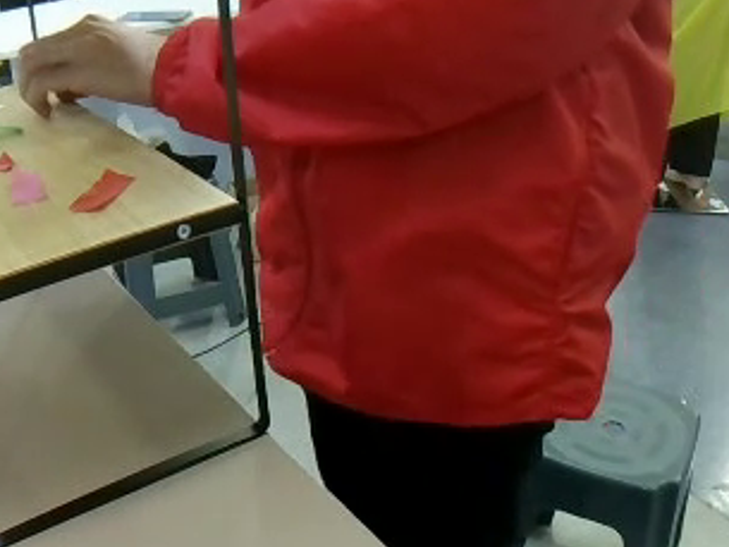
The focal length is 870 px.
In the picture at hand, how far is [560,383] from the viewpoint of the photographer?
0.62 m

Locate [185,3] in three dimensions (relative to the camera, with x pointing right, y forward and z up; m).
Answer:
(-0.438, 2.036, 0.675)

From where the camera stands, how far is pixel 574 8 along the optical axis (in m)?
0.45

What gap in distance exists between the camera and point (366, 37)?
47.0cm

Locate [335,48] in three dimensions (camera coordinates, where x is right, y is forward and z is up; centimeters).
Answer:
(-1.6, 48.1, 12.9)

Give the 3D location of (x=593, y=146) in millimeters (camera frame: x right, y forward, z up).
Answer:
(146, 537, 83)

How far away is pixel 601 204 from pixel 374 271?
16.1 cm

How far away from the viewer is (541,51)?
467 millimetres

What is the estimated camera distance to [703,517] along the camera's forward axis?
1.67 m

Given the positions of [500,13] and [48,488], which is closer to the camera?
[500,13]

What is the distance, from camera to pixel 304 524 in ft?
1.57

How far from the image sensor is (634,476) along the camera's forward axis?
3.869 ft

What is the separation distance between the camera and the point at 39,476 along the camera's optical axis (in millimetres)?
513

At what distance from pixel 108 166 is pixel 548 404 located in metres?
0.36

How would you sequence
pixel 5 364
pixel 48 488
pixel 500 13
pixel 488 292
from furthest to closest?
pixel 5 364, pixel 488 292, pixel 48 488, pixel 500 13

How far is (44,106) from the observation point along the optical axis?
2.131ft

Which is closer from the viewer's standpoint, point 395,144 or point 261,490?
point 261,490

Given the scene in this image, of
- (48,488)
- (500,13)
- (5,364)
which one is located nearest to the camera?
(500,13)

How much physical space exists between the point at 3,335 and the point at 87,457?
0.20 metres

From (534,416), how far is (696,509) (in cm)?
126.2

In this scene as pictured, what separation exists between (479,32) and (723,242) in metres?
2.67

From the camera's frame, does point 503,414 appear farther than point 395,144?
Yes

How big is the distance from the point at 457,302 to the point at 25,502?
313mm
